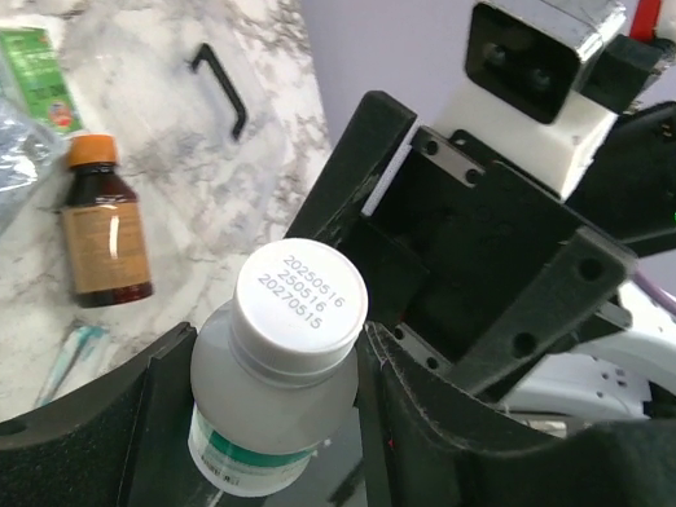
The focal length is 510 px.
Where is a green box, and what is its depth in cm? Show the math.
Pixel: (21, 57)
Opposite edges: (3, 89), (59, 68)
Span in pixels = sqrt((59 - 3)^2 + (89 - 68)^2) = 60 px
Real span ≈ 3.3 cm
Distance = focal length * real span / span in pixels = 510 * 3.3 / 60 = 28.1 cm
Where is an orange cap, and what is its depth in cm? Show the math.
Pixel: (91, 148)
Opposite edges: (68, 152), (116, 146)
Span in pixels = sqrt((116 - 68)^2 + (152 - 146)^2) = 48 px
Real span ≈ 2.6 cm
Distance = focal length * real span / span in pixels = 510 * 2.6 / 48 = 27.6 cm
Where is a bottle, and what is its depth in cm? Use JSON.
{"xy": [275, 360], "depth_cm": 10.3}
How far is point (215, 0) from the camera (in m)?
0.472
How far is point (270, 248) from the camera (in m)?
0.113
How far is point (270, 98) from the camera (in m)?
0.557
